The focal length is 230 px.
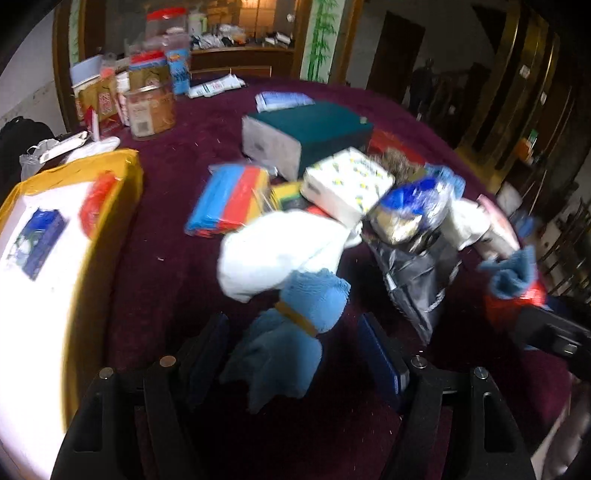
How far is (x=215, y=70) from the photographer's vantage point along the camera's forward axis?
852 mm

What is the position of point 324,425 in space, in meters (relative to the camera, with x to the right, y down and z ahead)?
(0.017, 0.103, 0.097)

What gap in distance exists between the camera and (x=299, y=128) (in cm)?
20.6

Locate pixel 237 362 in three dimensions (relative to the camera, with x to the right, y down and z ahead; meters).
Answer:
(-0.031, 0.065, 0.107)

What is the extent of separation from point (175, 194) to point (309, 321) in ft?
0.57

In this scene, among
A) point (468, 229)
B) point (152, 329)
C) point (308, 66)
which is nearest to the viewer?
point (152, 329)

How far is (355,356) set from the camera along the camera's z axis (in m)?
0.13

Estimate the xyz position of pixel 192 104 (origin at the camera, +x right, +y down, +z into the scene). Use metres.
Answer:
(-0.204, -0.274, 0.368)

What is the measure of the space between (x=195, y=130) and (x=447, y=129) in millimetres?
3221

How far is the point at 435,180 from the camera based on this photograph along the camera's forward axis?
18.4cm

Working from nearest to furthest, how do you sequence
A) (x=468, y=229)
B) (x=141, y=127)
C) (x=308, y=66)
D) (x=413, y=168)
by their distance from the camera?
(x=468, y=229)
(x=413, y=168)
(x=141, y=127)
(x=308, y=66)

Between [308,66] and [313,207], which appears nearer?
[313,207]

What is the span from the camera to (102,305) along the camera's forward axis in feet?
0.35

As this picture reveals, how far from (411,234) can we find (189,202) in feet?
0.64

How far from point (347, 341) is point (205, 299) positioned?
9.6 cm

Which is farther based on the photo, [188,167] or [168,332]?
[188,167]

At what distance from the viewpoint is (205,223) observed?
0.526ft

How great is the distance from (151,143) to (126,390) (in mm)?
319

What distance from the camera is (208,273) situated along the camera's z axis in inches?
5.92

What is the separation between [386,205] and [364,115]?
14.11 inches

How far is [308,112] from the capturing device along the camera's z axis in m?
0.24

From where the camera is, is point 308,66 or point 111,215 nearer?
point 111,215

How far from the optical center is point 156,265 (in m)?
0.15
